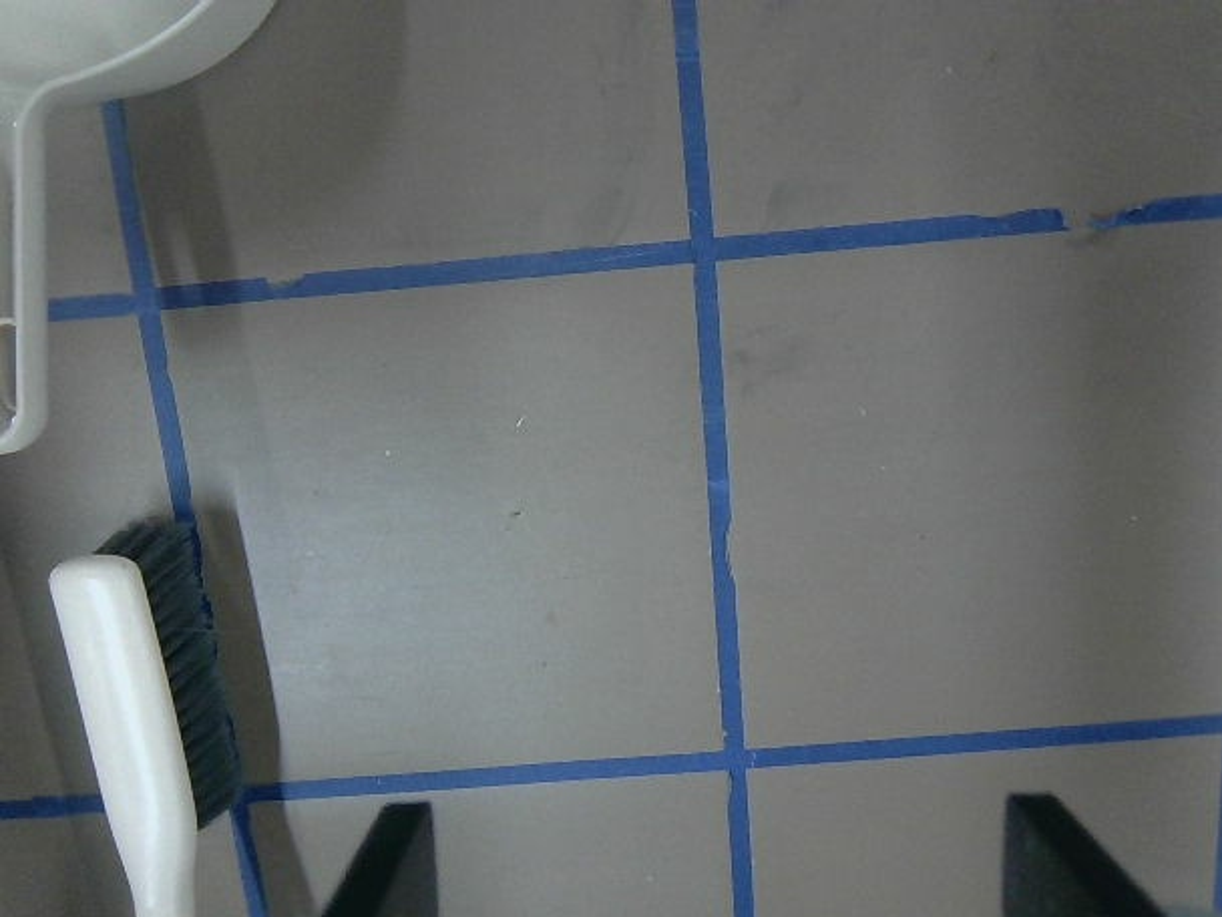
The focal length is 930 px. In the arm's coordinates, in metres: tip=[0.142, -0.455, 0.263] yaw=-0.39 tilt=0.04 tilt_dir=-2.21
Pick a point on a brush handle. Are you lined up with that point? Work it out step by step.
Brush handle: at (101, 598)
Where the gripper would land: (683, 529)
Gap right in the image ≈ -0.236 m
Gap up in the image ≈ -0.014 m
Image right, in the arm's axes = (cos(yaw), sin(yaw)) = (cos(-0.39), sin(-0.39)) = (0.925, -0.380)
Image up, in the arm's axes = (-sin(yaw), cos(yaw)) = (0.380, 0.925)
Move = gap right · image right + gap up · image up = -0.236 · (0.925, -0.380) + (-0.014) · (0.380, 0.925) = (-0.224, 0.077) m
Target = tip + move = (0.142, -0.455) + (-0.224, 0.077) = (-0.082, -0.378) m
Length of the move = √((-0.224)² + 0.077²) = 0.237 m
Lined up (within 0.02 m)? 0.237 ≥ 0.02, so no
